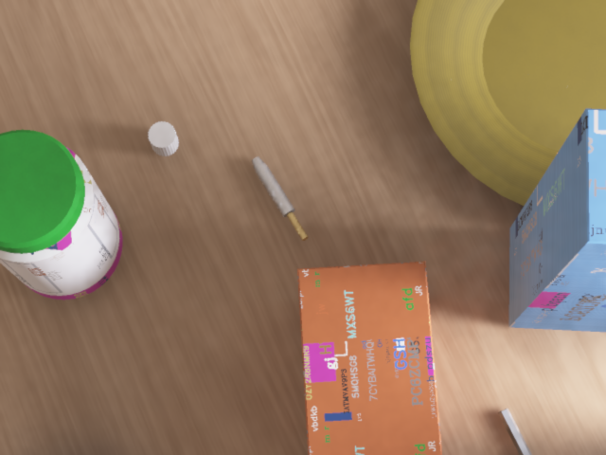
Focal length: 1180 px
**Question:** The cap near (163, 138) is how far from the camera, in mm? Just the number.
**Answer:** 675

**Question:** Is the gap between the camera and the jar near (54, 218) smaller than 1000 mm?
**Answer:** Yes.

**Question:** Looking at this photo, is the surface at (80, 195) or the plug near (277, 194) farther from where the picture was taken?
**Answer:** plug near (277, 194)

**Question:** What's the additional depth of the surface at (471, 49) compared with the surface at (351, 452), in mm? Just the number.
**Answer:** 126

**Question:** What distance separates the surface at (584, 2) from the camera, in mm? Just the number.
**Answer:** 707

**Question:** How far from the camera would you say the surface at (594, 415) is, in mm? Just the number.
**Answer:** 649

